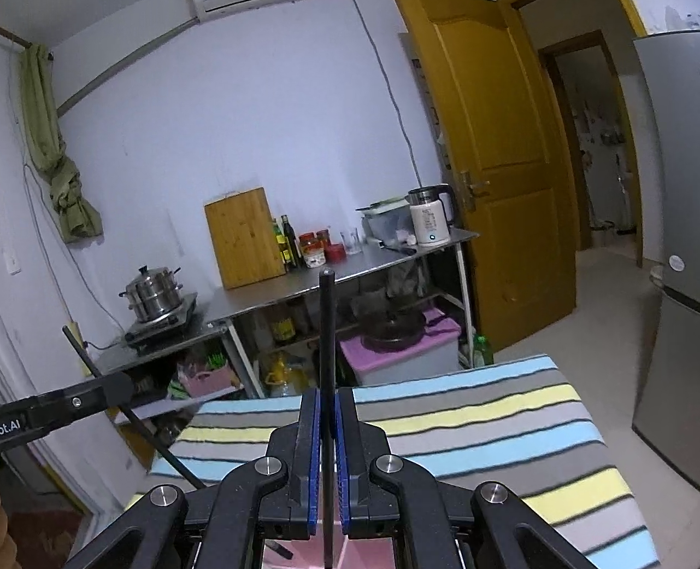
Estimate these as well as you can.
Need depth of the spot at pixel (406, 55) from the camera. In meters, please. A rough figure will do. 1.5 m
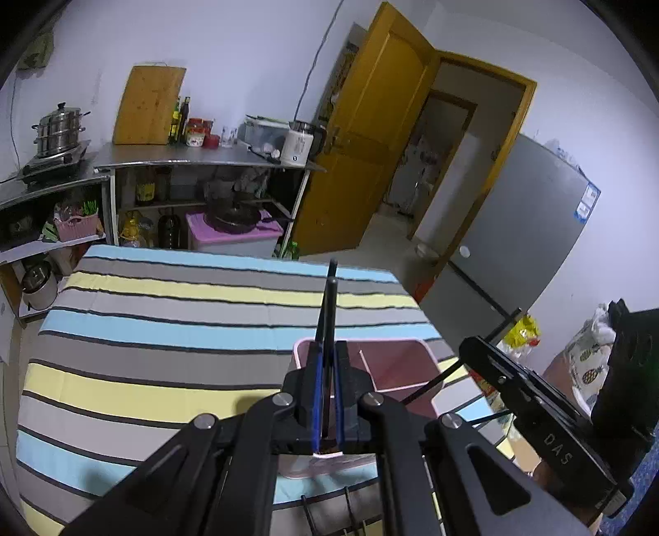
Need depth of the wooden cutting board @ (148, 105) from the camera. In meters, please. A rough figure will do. 0.8 m
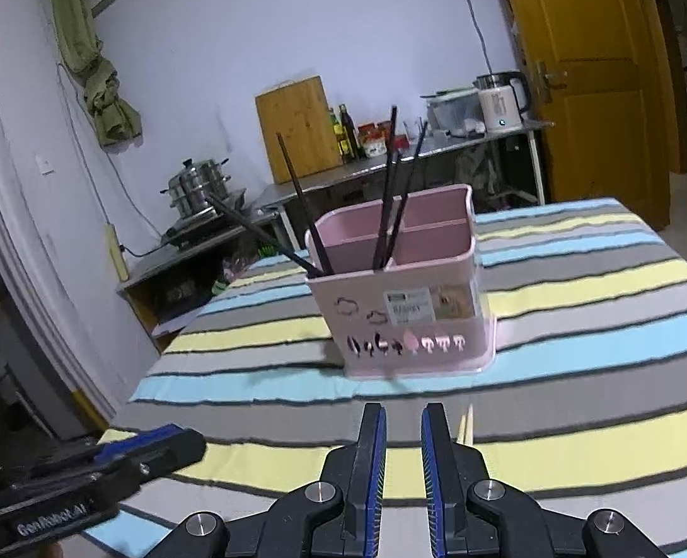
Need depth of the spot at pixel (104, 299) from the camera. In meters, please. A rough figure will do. 1.3 m
